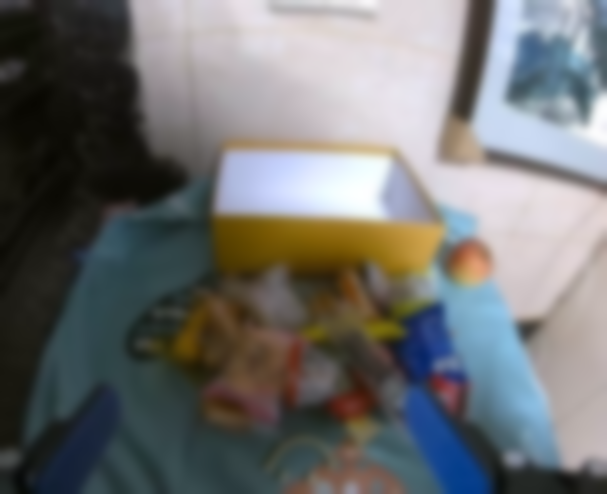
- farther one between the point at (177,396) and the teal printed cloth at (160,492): point at (177,396)
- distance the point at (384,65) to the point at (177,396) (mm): 600
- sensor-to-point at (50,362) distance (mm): 324
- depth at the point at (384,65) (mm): 539
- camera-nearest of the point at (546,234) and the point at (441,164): point at (441,164)
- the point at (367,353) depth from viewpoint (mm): 359
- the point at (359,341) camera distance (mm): 365
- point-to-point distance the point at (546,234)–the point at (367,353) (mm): 840
